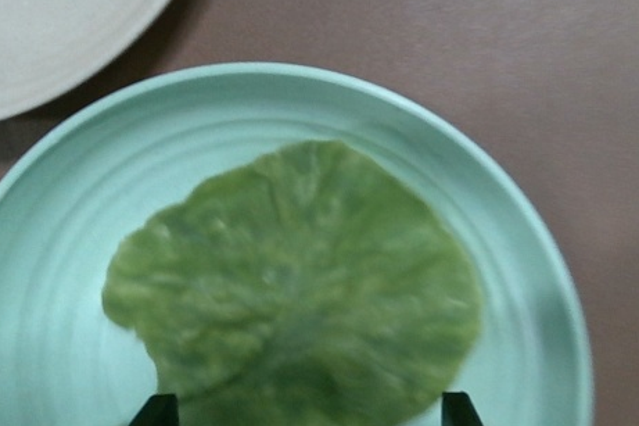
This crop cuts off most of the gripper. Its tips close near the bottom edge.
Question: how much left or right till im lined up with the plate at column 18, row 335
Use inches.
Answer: left 3.7 inches

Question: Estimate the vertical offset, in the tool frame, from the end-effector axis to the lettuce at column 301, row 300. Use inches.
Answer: up 1.2 inches

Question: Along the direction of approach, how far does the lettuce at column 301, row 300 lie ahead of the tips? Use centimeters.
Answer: 0.7 centimeters

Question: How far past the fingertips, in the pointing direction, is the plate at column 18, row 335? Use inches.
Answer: 0.4 inches

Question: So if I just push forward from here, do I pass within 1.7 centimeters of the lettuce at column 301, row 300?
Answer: no

